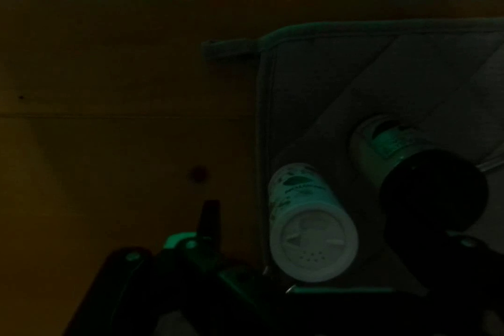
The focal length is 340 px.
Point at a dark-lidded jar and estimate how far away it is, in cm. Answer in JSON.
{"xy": [436, 189], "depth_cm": 15.9}
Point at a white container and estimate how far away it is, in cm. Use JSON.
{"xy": [314, 243], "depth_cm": 16.3}
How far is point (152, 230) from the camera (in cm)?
26.8
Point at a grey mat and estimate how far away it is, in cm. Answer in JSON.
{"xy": [338, 79], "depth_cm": 23.0}
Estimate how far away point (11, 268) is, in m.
0.28
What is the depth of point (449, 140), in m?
0.24
